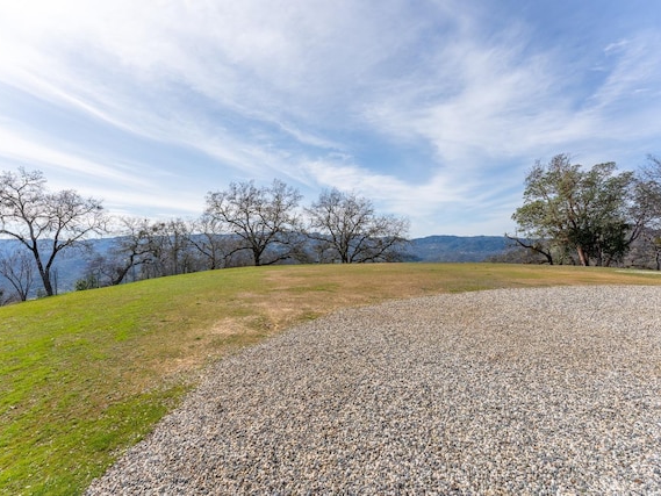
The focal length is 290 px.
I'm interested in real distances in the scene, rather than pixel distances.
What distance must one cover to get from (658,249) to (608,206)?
8236 millimetres

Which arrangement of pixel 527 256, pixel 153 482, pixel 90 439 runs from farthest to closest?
pixel 527 256
pixel 90 439
pixel 153 482

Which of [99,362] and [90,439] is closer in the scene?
[90,439]

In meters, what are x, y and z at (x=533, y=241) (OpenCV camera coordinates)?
(24.86, -0.79, 35.88)

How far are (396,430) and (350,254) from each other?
1613 inches

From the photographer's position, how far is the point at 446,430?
14.5 ft

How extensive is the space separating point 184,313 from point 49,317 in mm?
6331

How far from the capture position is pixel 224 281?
20806 millimetres

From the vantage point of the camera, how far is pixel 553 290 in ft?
48.3

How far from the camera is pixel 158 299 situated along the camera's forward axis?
50.5 feet

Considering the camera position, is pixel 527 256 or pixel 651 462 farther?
pixel 527 256

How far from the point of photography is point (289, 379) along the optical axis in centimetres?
629

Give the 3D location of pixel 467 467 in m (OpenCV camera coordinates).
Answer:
(1.73, 2.78, 3.68)

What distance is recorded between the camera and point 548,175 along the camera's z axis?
3279 centimetres

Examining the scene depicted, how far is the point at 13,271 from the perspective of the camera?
38486 millimetres

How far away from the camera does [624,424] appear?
176 inches

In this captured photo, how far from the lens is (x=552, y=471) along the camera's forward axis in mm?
3600

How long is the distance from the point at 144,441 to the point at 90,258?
38.0m

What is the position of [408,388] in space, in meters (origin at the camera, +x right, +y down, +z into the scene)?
(1.52, 2.76, 5.70)

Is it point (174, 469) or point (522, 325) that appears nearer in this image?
point (174, 469)

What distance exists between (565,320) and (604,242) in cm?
2996

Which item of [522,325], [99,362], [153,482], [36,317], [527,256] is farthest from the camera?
[527,256]

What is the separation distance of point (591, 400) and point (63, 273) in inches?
4131
